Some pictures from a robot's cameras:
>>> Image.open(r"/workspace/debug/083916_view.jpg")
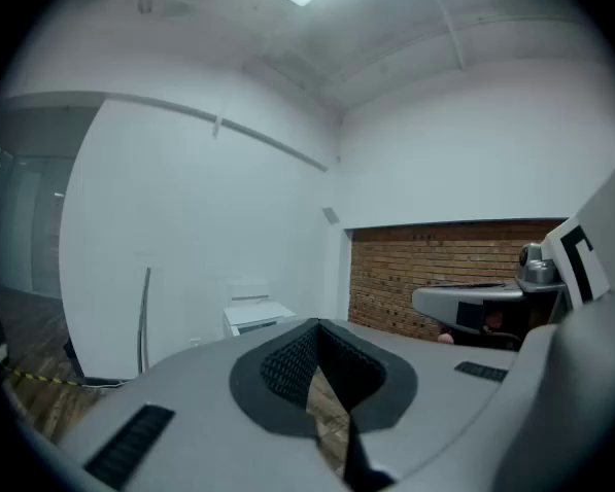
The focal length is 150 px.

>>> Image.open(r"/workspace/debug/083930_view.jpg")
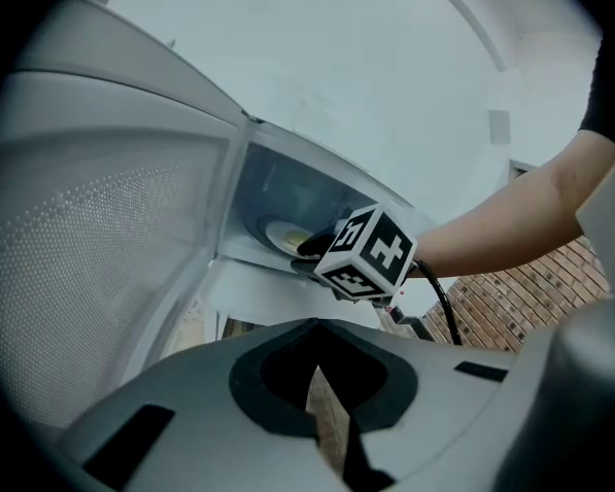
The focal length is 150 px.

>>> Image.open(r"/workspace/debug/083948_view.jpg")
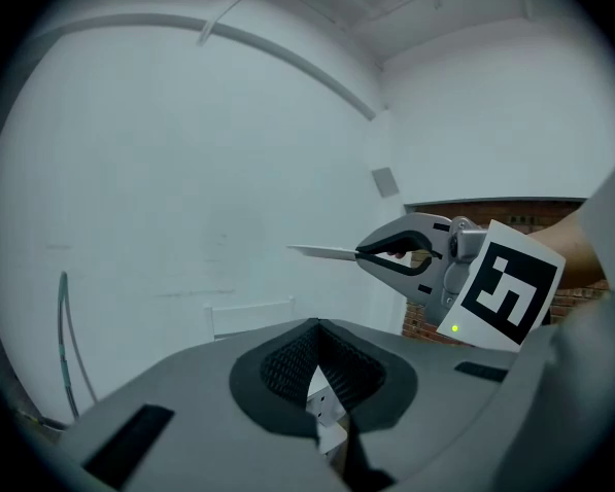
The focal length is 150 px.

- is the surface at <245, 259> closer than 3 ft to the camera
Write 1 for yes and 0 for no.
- 1
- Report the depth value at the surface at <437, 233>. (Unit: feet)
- roughly 0.4 ft
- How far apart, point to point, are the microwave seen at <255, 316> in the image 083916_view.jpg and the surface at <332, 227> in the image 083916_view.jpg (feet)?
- roughly 4.1 ft
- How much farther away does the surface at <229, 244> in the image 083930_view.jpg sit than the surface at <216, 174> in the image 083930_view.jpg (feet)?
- roughly 0.4 ft
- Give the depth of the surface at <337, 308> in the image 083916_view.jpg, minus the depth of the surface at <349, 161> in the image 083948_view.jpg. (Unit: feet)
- 2.7 ft
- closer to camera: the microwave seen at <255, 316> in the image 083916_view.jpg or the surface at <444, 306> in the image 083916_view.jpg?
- the surface at <444, 306> in the image 083916_view.jpg
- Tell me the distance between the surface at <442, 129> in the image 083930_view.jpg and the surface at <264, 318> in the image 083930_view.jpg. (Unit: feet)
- roughly 3.3 ft
